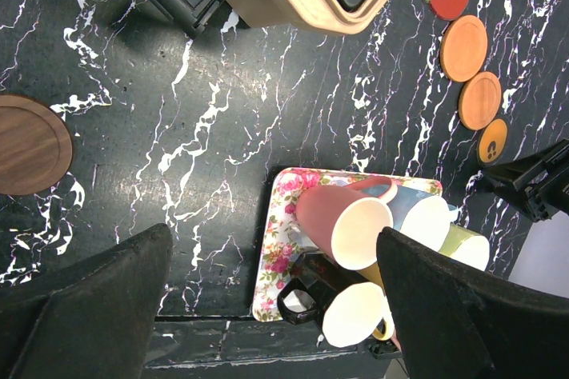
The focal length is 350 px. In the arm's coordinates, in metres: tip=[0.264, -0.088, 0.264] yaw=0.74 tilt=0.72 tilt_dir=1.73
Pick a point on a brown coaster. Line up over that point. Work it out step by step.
Brown coaster: at (10, 143)
Spot straight below the gripper: (172, 145)
Offset right in the image ~ -0.139 m
Offset up in the image ~ 0.012 m
Image right, in the arm's axes = (cos(yaw), sin(yaw)) = (cos(0.74), sin(0.74)) = (0.738, 0.674)
Image up, in the arm's axes = (-sin(yaw), cos(yaw)) = (-0.674, 0.738)
Move = offset right * image right + offset up * image up = -0.139 * (0.738, 0.674) + 0.012 * (-0.674, 0.738) = (-0.111, -0.085) m
New position = tip + move = (0.264, -0.088) + (-0.111, -0.085) = (0.153, -0.173) m
Distance to move = sqrt((-0.111)**2 + (-0.085)**2) = 0.140 m
Already lined up (within 0.02 m)? 0.140 >= 0.02, so no
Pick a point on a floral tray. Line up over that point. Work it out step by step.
Floral tray: at (286, 241)
Spot straight below the gripper: (172, 145)
Offset right in the image ~ 0.134 m
Offset up in the image ~ -0.136 m
Image right, in the arm's axes = (cos(yaw), sin(yaw)) = (cos(0.74), sin(0.74)) = (0.738, 0.674)
Image up, in the arm's axes = (-sin(yaw), cos(yaw)) = (-0.674, 0.738)
Move = offset right * image right + offset up * image up = 0.134 * (0.738, 0.674) + (-0.136) * (-0.674, 0.738) = (0.191, -0.010) m
New position = tip + move = (0.264, -0.088) + (0.191, -0.010) = (0.455, -0.098) m
Distance to move = sqrt(0.191**2 + (-0.010)**2) = 0.191 m
Already lined up (within 0.02 m)? 0.191 >= 0.02, so no
